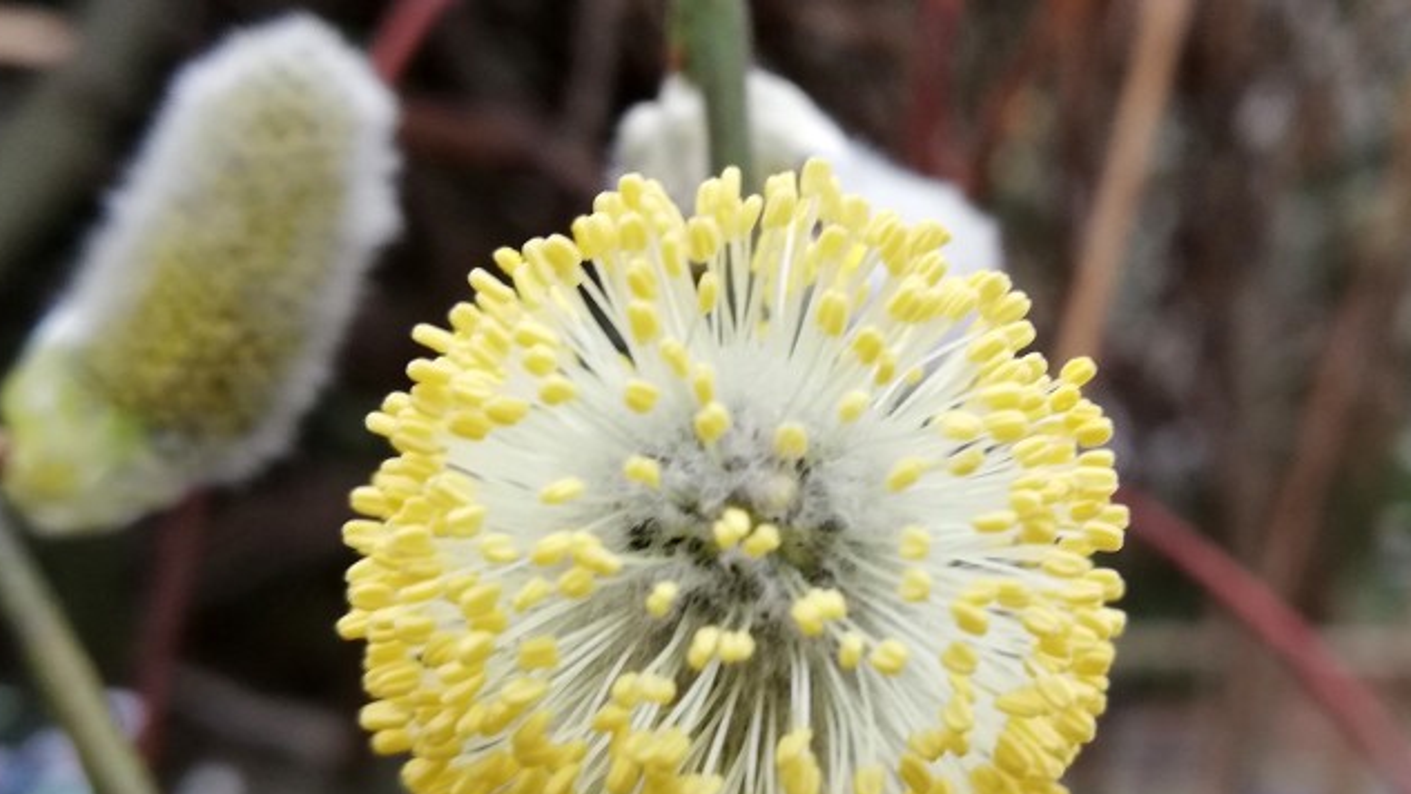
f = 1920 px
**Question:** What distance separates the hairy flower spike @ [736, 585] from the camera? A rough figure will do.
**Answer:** The range from the camera to the hairy flower spike @ [736, 585] is 6 cm.

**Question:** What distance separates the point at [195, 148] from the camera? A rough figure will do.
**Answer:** The range from the camera to the point at [195, 148] is 7 cm.

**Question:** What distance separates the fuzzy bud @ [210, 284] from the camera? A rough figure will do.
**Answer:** The range from the camera to the fuzzy bud @ [210, 284] is 7 cm.

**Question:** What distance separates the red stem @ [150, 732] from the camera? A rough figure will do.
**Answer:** The range from the camera to the red stem @ [150, 732] is 10 cm.

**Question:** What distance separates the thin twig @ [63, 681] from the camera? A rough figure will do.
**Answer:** The range from the camera to the thin twig @ [63, 681] is 7 cm.

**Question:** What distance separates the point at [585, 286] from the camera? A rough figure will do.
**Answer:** The range from the camera to the point at [585, 286] is 6 cm.

